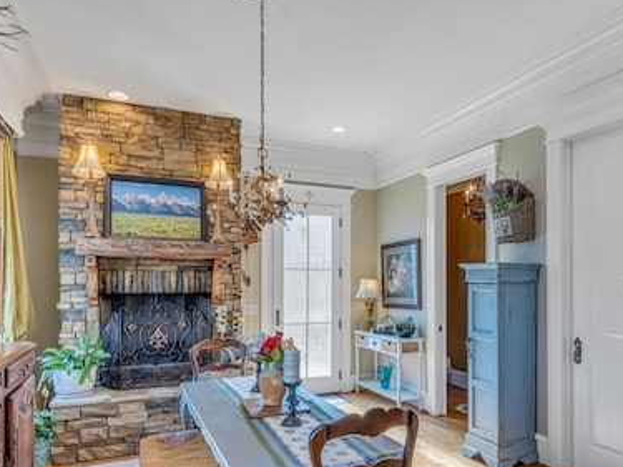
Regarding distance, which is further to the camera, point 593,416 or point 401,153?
point 401,153

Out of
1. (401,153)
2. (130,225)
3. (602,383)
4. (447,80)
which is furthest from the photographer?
(401,153)

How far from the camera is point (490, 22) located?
2952mm

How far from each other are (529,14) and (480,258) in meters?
3.93

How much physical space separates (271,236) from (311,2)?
9.87ft

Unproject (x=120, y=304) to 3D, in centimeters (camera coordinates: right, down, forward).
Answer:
(-174, 68, 455)

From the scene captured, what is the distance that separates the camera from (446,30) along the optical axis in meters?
3.09

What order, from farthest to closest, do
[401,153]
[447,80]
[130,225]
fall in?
[401,153] > [130,225] > [447,80]

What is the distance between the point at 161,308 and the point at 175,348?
1.32ft

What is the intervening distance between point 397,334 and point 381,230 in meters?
1.46

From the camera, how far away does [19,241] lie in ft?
14.5

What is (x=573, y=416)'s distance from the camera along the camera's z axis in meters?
3.18

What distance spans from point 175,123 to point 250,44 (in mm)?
1654

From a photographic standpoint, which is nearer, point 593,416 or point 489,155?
point 593,416

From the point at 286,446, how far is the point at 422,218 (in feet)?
12.0

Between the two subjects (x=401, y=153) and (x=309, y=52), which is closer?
(x=309, y=52)

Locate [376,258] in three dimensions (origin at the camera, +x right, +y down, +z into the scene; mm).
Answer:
(846, 329, 5983)

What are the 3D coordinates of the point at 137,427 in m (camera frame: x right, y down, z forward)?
(-1.44, 1.63, 3.99)

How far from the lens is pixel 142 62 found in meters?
3.84

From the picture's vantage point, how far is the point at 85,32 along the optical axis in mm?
3457

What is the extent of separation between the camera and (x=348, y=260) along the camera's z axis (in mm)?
5854

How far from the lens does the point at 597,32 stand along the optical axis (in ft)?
9.61

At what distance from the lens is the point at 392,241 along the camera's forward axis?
5.63 meters
